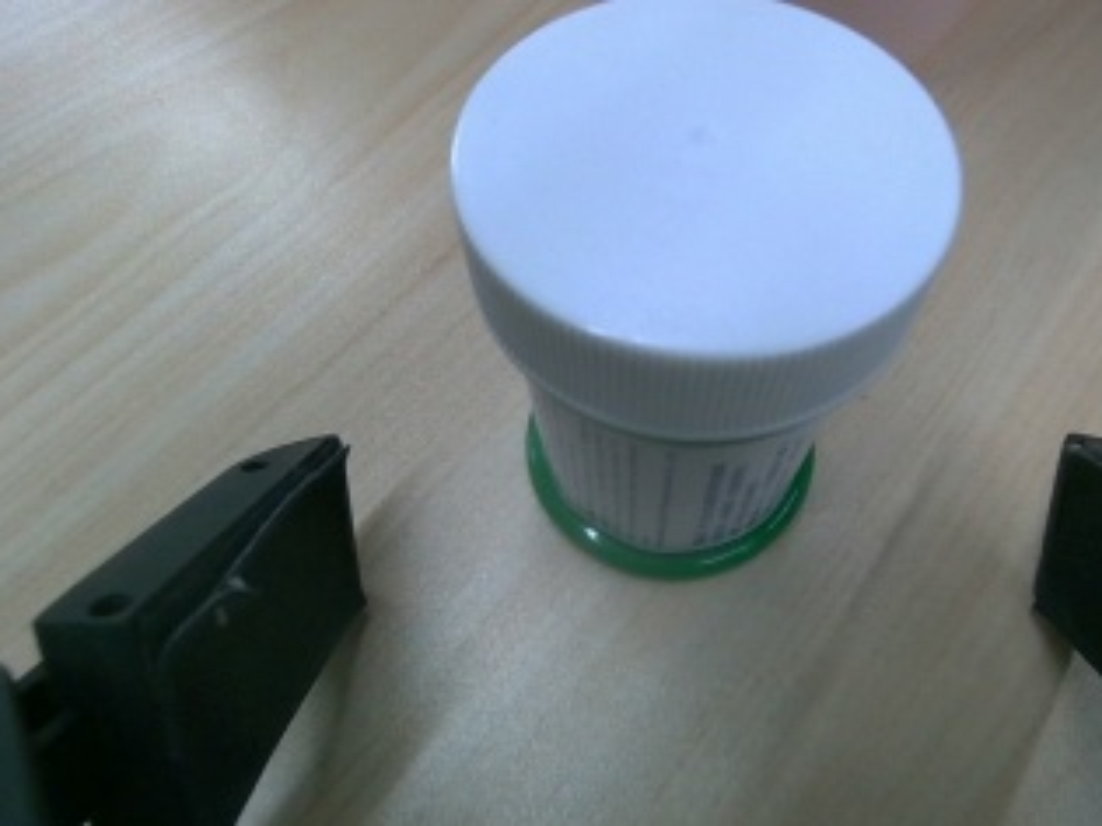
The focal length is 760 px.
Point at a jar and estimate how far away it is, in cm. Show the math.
Location: (704, 264)
Opposite edges: (456, 131), (866, 379)
Size in pixels = sqrt((866 - 456)^2 + (379 - 131)^2) = 479 px
Actual size: about 3.8 cm
Distance from the camera = focal length * actual size / size in pixels = 760 * 3.8 / 479 = 6.0 cm
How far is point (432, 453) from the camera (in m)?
0.109
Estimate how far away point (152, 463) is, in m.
0.107
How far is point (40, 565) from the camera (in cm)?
10.0
